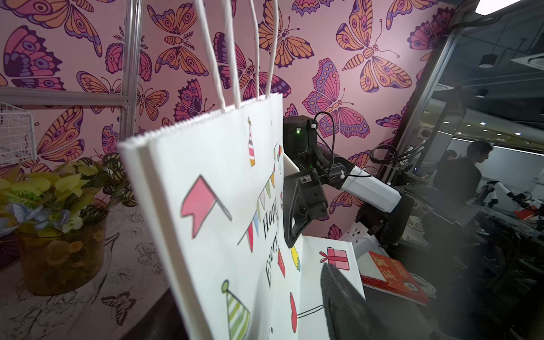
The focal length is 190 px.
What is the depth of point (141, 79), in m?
0.71
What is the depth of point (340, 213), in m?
0.78
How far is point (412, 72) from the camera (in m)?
0.62
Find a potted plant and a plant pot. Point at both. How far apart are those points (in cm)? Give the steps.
Potted plant: at (53, 211), depth ~ 39.9 cm
Plant pot: at (61, 262), depth ~ 43.3 cm
Gap in the image plane ~ 11.8 cm
Depth gap = 43.3 - 39.9 = 3.4 cm
Straight-line distance = sqrt(gap in the image plane**2 + depth gap**2) = sqrt(11.8**2 + 3.4**2) = 12.3 cm
